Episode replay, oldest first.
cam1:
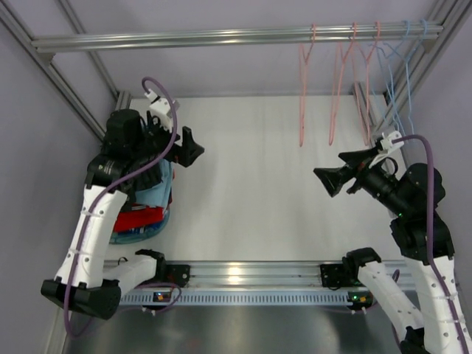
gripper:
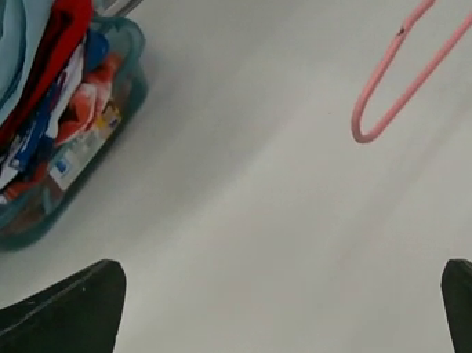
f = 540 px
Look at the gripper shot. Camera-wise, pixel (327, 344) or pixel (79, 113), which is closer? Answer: pixel (327, 344)
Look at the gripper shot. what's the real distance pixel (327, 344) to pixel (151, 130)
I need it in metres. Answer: 0.380
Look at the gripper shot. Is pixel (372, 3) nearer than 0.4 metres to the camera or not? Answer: no
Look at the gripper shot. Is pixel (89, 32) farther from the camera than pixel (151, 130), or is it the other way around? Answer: pixel (151, 130)
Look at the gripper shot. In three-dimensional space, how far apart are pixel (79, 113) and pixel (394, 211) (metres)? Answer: 0.350
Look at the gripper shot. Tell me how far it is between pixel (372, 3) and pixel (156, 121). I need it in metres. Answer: 0.337
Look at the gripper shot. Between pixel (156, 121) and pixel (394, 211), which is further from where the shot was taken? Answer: pixel (156, 121)
